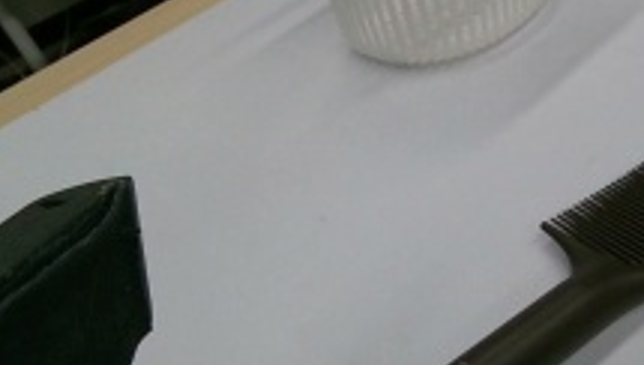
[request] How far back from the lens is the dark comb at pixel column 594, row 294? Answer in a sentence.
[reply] I'd estimate 191 millimetres.
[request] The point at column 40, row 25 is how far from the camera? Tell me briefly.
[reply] About 1703 millimetres.
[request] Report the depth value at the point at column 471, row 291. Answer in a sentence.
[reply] That's 220 millimetres.
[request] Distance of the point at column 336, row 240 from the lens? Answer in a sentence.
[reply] It's roughly 259 millimetres from the lens.
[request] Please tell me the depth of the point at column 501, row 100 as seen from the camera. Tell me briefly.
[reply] Looks like 293 millimetres.
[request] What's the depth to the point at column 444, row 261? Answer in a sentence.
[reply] It's roughly 234 millimetres from the lens.
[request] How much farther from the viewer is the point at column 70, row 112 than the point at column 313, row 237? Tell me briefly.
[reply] By about 137 millimetres.
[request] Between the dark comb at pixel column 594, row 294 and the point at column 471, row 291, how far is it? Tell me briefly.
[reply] About 44 millimetres.
